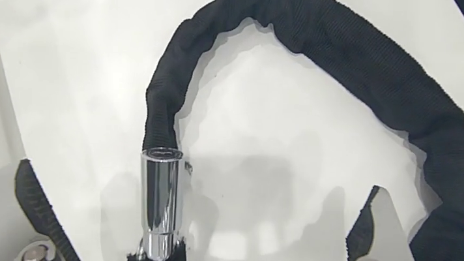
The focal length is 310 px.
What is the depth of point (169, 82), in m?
0.165
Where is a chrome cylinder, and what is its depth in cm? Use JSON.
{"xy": [161, 163], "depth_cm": 12.2}
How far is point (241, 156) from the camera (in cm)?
17.2
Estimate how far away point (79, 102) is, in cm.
18.5
